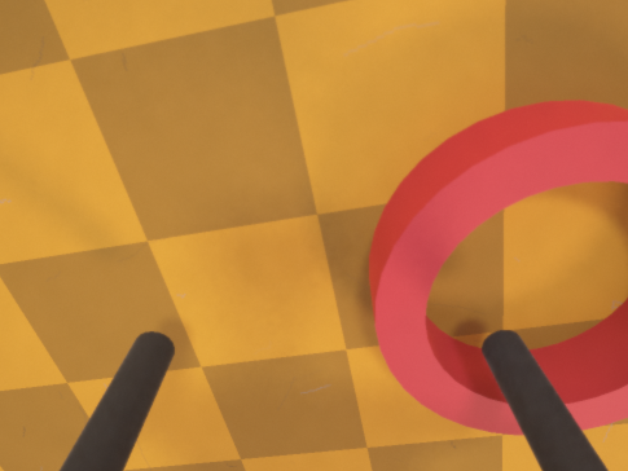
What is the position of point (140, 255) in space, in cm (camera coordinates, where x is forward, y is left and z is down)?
(14.2, 5.8, 0.7)

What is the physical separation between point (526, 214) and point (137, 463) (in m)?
0.195

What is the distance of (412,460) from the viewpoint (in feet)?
0.612

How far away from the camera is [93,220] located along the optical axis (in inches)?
5.36

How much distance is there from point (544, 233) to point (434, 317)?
0.150ft

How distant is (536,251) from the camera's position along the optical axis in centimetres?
13.4

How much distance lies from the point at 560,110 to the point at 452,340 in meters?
0.084

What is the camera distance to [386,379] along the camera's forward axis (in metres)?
0.164

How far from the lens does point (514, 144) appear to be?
9.4cm

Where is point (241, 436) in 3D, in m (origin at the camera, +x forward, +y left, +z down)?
(0.184, 0.031, 0.086)

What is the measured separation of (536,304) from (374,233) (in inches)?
2.50

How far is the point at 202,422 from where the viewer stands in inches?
7.11

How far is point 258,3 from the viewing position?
0.104 meters

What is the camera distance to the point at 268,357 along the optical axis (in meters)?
0.161

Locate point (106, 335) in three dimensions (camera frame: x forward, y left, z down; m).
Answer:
(0.160, 0.077, 0.037)

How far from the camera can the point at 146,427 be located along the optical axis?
184mm
